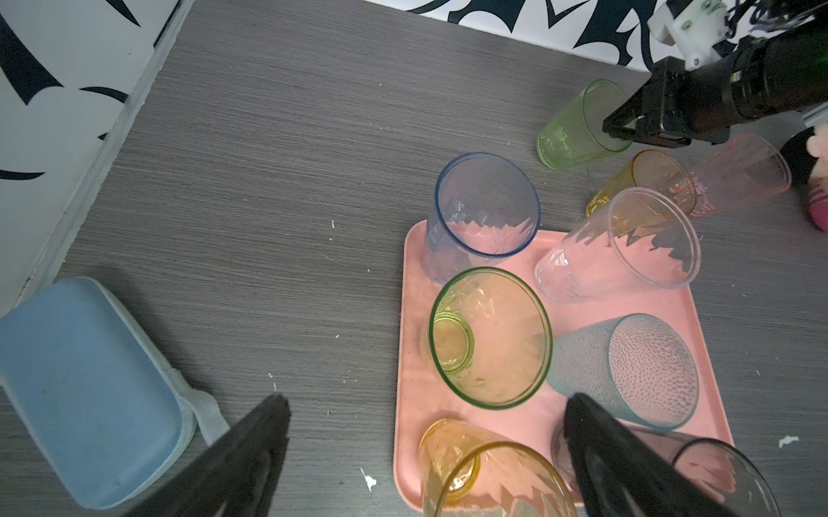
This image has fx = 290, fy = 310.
The straight-line distance between the gripper tips and the tray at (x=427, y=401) is 0.222 meters.
